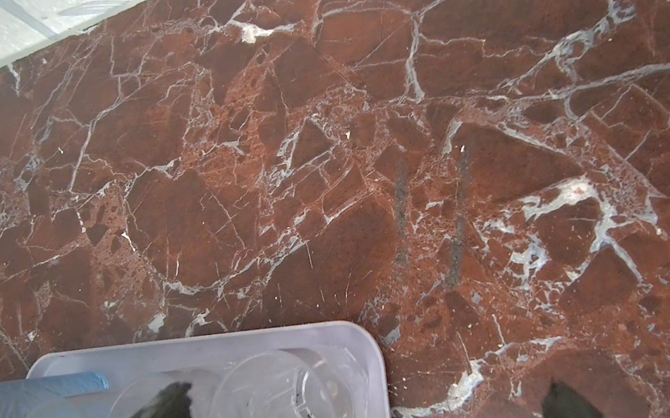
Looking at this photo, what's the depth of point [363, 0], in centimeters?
34.5 cm
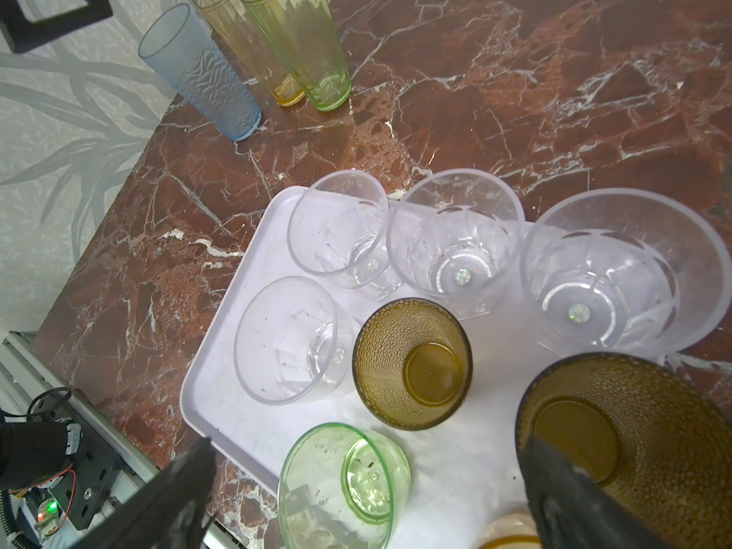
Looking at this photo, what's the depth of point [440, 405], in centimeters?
24.0 cm
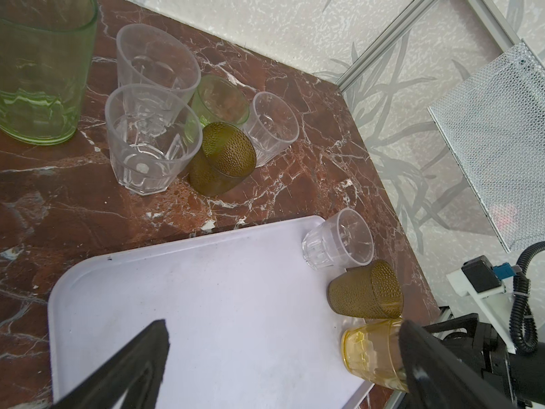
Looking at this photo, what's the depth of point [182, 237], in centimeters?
29.2 cm
